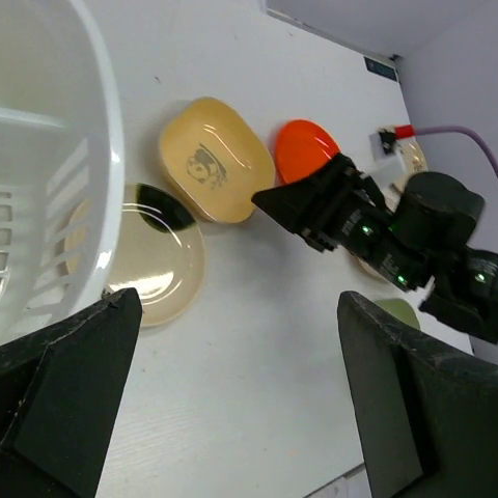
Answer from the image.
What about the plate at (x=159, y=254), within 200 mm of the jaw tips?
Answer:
No
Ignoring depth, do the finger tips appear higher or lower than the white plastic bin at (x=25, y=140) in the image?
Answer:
Lower
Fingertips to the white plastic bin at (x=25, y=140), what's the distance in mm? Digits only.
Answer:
255
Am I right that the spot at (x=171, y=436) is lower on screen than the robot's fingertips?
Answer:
Yes
